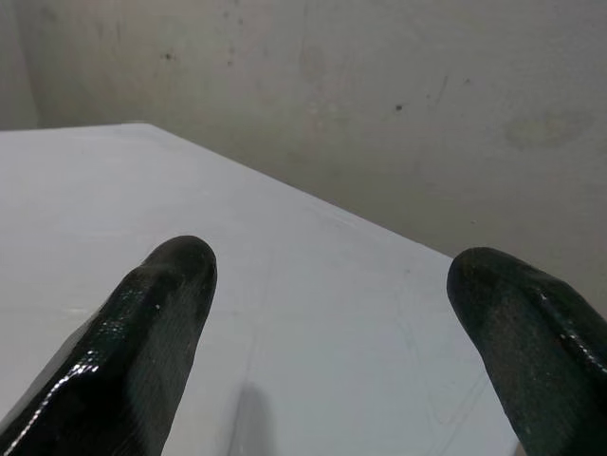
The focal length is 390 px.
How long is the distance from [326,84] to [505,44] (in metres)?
0.259

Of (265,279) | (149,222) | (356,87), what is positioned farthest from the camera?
(356,87)

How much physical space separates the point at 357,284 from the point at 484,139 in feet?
0.855

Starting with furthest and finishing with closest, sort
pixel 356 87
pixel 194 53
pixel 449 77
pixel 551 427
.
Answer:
pixel 194 53
pixel 356 87
pixel 449 77
pixel 551 427

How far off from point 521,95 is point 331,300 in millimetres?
321

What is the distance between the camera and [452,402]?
242 mm

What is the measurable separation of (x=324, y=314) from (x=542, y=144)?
1.051 feet

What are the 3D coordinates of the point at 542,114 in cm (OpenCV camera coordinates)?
(25.9, -12.1, 41.8)

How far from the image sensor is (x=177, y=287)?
0.073m

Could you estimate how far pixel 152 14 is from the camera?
830 millimetres

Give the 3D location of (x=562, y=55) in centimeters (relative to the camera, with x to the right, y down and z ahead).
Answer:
(26.5, -17.5, 39.4)

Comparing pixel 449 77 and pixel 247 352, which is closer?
pixel 247 352

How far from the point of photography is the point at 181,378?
0.081 m

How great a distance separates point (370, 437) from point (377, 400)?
0.026 metres

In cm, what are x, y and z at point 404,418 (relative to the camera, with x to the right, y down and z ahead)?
(5.8, 11.6, 22.6)

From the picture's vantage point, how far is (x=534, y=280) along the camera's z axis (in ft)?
0.242

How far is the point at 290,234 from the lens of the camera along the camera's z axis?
0.417m

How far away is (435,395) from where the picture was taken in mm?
245

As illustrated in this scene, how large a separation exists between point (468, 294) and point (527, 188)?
1.381ft

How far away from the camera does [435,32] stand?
1.542 ft

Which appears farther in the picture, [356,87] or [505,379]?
[356,87]

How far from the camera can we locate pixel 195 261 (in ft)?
0.286

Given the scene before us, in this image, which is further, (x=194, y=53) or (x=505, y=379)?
(x=194, y=53)
